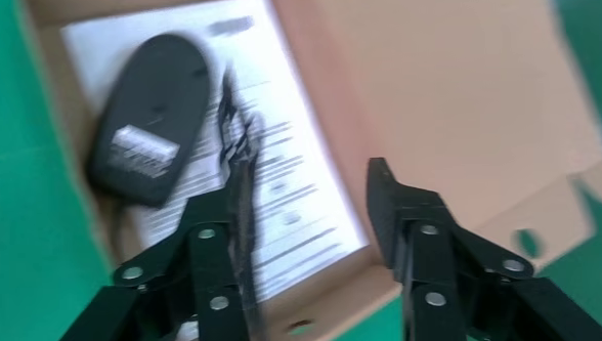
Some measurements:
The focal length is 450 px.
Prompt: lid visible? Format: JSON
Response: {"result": true}

